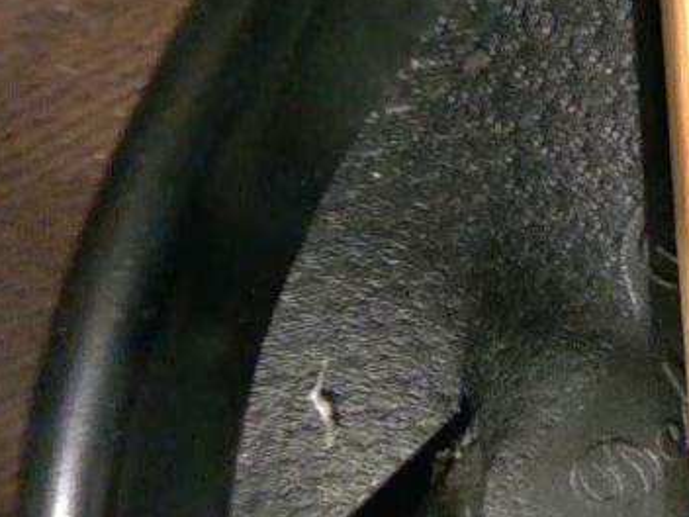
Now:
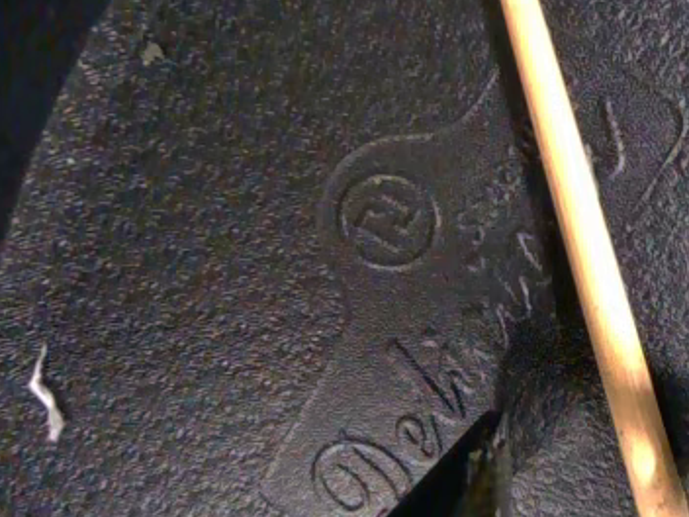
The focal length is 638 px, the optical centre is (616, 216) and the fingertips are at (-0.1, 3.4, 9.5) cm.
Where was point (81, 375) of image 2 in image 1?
[359, 385]
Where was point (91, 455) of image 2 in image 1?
[360, 458]
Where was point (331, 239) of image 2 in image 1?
[631, 259]
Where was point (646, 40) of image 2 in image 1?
out of view
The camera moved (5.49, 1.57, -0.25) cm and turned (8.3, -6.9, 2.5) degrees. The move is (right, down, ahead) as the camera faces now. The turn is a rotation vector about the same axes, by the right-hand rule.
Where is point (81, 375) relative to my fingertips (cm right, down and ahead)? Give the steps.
Same point in image 1: (359, 385)
Lens distortion: small
Without the rotation = (359, 385) rotated by (-8.3, 6.9, -2.5) degrees = (444, 489)
Parallax in x = 444 - 81 = 363 px
Pixels from centre = 444 - 616 = -172 px
Depth = (focal length * move right - pixels from centre * move ahead) / parallax = (638 * 5.49 - (-172) * (-0.25)) / 363 = (3502.62 - 43) / 363 = 3459.62 / 363 = 9.5 cm
Right of the camera = (x - centre x) * depth / focal length = (81 - 616) * 9.5 / 638 = -8.0 cm
Down from the camera = (y - centre y) * depth / focal length = (375 - 216) * 9.5 / 638 = 2.4 cm
Offset = (right, down, depth) - fingertips = (-8.0, 2.4, 9.5) - (-0.1, 3.4, 9.5) = (-7.9, -1.0, 0.0) cm
Would closing now pinch that exact spot? no
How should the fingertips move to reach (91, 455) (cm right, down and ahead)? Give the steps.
Same point in image 1: (360, 458)
Lens distortion: small
Without the rotation = (360, 458) rotated by (-8.3, 6.9, -2.5) degrees = (444, 568)
Parallax in x = 444 - 91 = 353 px
Pixels from centre = 444 - 616 = -172 px
Depth = (focal length * move right - pixels from centre * move ahead) / parallax = (638 * 5.49 - (-172) * (-0.25)) / 353 = (3502.62 - 43) / 353 = 3459.62 / 353 = 9.8 cm
Right of the camera = (x - centre x) * depth / focal length = (91 - 616) * 9.8 / 638 = -8.1 cm
Down from the camera = (y - centre y) * depth / focal length = (455 - 216) * 9.8 / 638 = 3.7 cm
Offset = (right, down, depth) - fingertips = (-8.1, 3.7, 9.8) - (-0.1, 3.4, 9.5) = (-8.0, 0.3, 0.3) cm
Would closing now pinch that exact spot? no
